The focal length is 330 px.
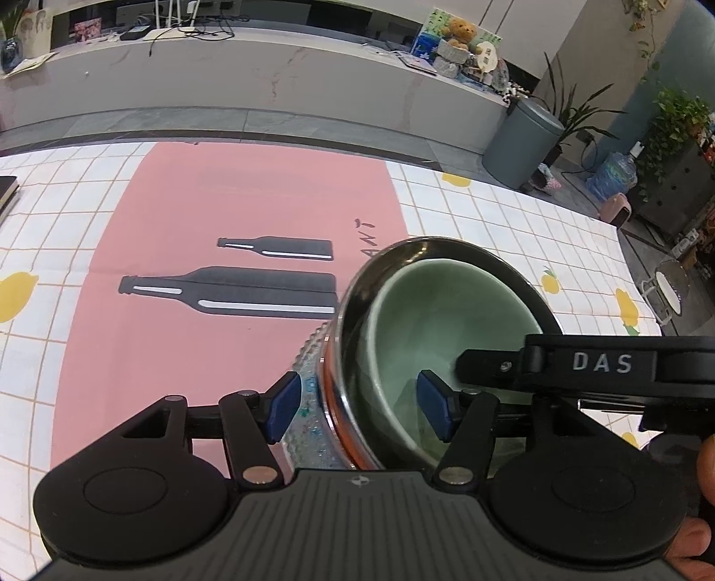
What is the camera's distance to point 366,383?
10.6 centimetres

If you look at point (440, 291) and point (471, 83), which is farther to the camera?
point (471, 83)

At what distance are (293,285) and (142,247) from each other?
0.138 metres

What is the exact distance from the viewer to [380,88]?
117.6 centimetres

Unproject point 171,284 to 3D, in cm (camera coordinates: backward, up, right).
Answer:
(-23.1, 1.1, -14.6)

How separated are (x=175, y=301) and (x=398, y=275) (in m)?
0.179

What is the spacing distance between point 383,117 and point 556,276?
118.8 cm

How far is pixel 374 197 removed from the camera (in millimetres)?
361

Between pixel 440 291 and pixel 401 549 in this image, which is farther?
pixel 440 291

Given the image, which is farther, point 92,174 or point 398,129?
point 398,129

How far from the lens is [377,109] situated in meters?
1.258

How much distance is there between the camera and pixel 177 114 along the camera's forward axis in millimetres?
1031

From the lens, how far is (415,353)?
154 millimetres

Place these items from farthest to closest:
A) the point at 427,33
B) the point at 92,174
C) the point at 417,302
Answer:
the point at 427,33
the point at 92,174
the point at 417,302

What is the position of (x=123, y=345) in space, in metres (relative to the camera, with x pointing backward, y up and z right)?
(-0.193, -0.034, -0.168)

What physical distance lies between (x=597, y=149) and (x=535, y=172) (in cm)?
96.9

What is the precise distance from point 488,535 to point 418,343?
0.115 meters

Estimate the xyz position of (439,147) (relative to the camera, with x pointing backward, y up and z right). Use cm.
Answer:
(-140.7, 70.0, 37.2)

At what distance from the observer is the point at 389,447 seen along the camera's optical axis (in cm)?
10.1

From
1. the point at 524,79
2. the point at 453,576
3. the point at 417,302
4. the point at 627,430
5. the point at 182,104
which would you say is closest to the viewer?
the point at 453,576

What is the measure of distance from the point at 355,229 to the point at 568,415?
272mm

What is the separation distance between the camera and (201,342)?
0.708 ft

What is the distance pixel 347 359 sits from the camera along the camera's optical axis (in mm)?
111
